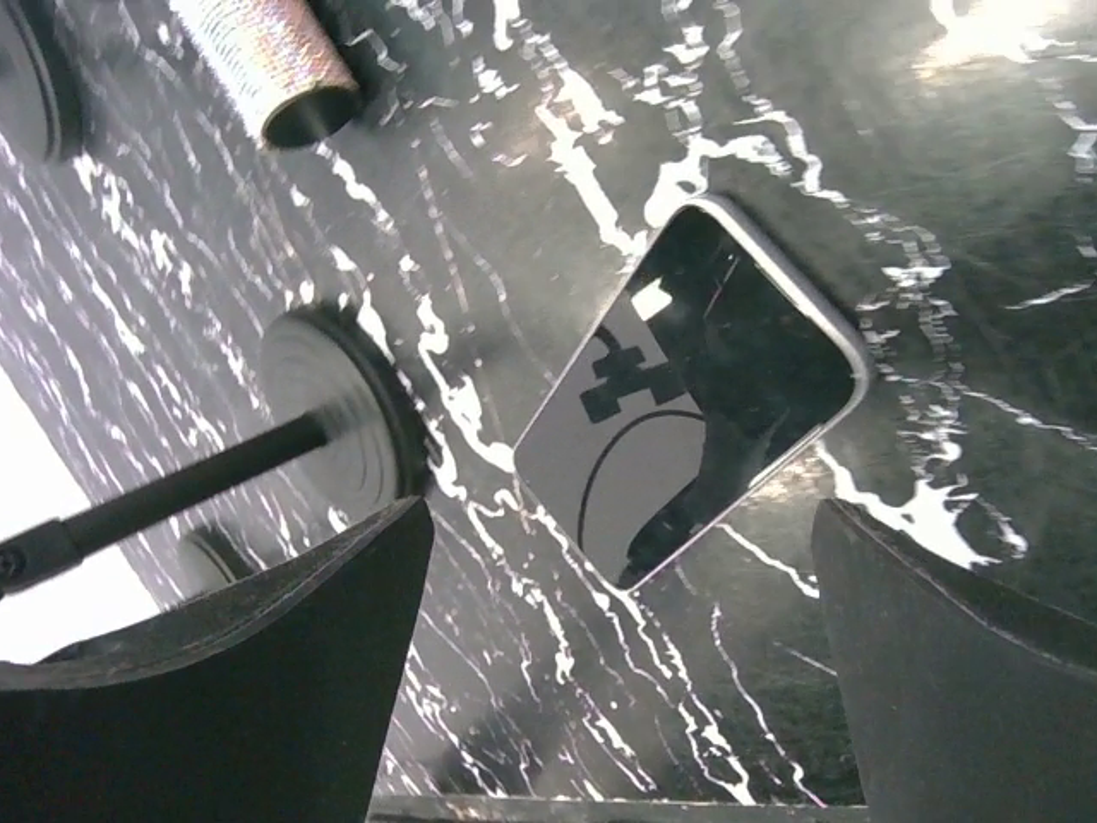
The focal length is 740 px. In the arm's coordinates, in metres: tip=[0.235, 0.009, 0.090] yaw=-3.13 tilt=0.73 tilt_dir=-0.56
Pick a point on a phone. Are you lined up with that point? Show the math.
Phone: pixel (715, 372)
Spot straight below the gripper: (786, 390)
Error right in the picture ≈ -0.024 m
Error up in the picture ≈ -0.003 m
Picture right, in the arm's axes = (cos(yaw), sin(yaw)) = (cos(-3.13), sin(-3.13)) = (-1.000, -0.012)
Picture up, in the arm's axes = (-sin(yaw), cos(yaw)) = (0.012, -1.000)
Move = error right · picture right + error up · picture up = -0.024 · (-1.000, -0.012) + (-0.003) · (0.012, -1.000) = (0.024, 0.003) m
Target = tip + move = (0.235, 0.009) + (0.024, 0.003) = (0.259, 0.012) m
Length of the move = √(0.024² + 0.003²) = 0.024 m
Lined up (within 0.02 m)? 0.024 ≥ 0.02, so no
